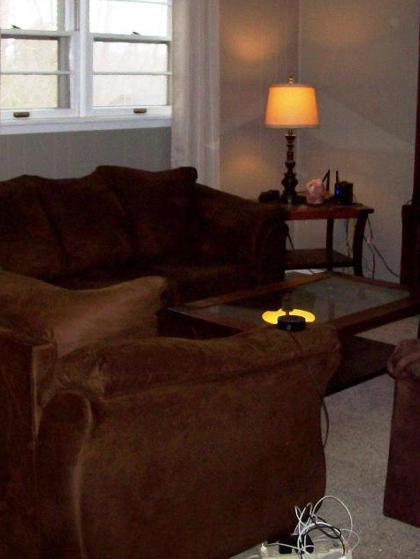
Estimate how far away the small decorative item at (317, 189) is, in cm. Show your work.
Edge pixels: (315, 178), (315, 204)
Actual size ≈ 17.9 cm
Apparent size = 204 − 178 = 26 px
Focal length ≈ 940 px
Depth = focal length × actual size ÷ apparent size = 940 × 17.9 ÷ 26 = 647.2 cm
